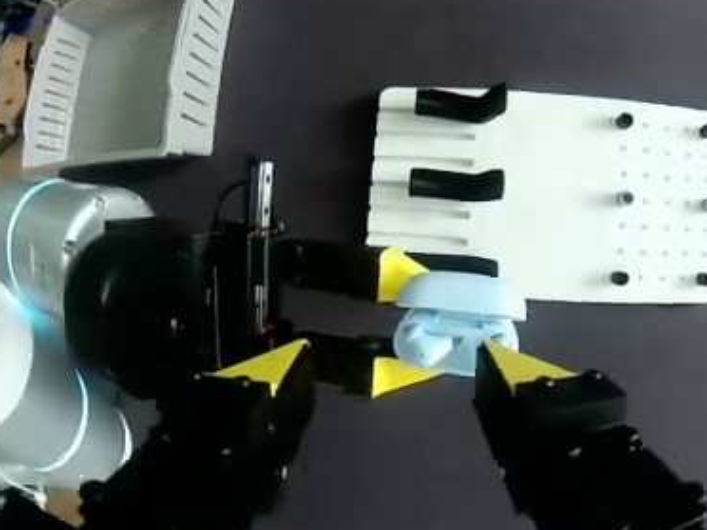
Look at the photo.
Weighing the point at column 371, row 409 against the case at column 457, row 318 for camera distance, the nearer is the case at column 457, row 318.
From the viewpoint of this photo, the point at column 616, row 63 is twenty-four centimetres away.
Comparing how far the point at column 316, row 97 and the point at column 561, row 251 are from the camera, the farther is the point at column 316, row 97.
The point at column 297, row 0 appears at a camera distance of thirty-three centimetres.
The camera sees the point at column 588, row 139 at a depth of twenty-five centimetres.
